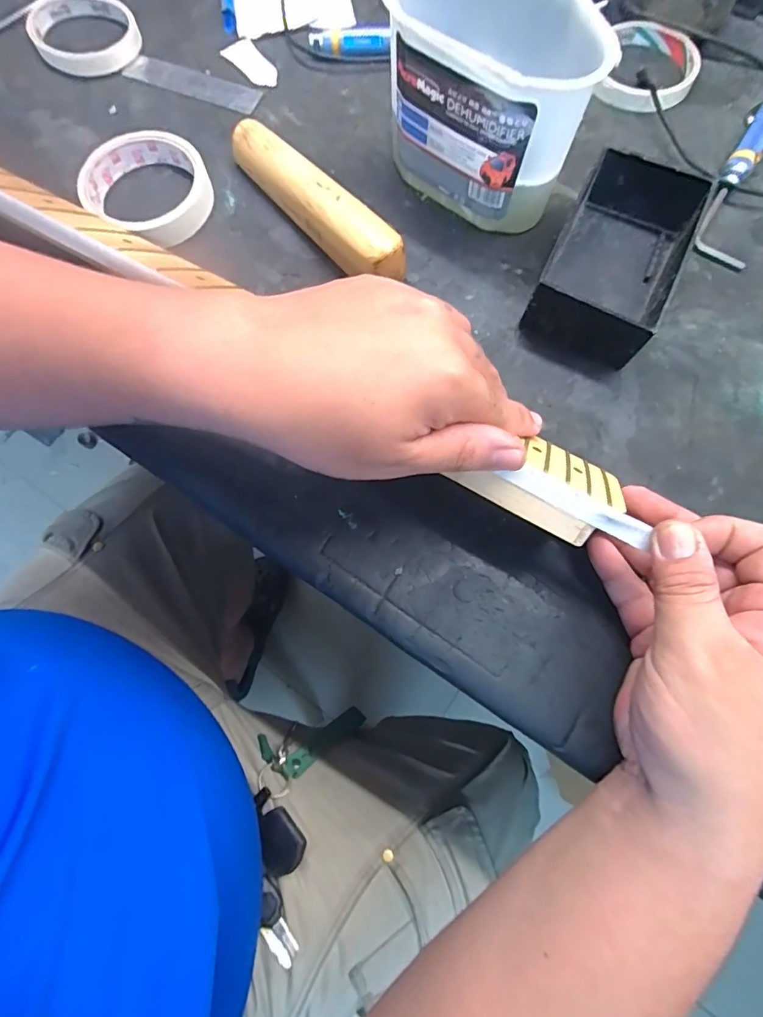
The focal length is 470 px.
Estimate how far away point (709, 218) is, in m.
0.331
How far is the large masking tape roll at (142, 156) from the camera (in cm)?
34.4
